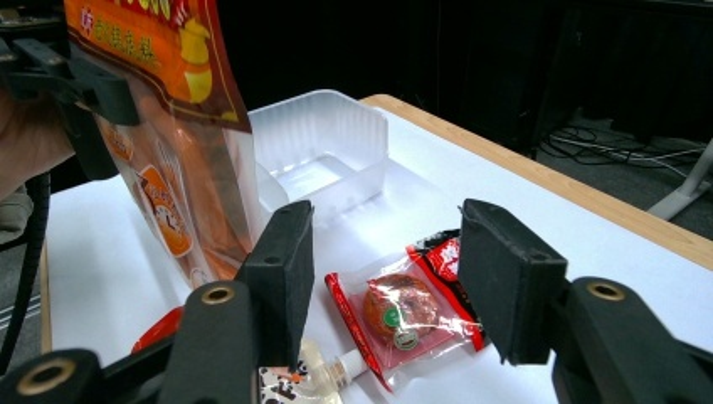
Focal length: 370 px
Tell me if the round pastry would slide into a 4.9 inches opening without touching the sides.
1) Yes 2) No
1) Yes
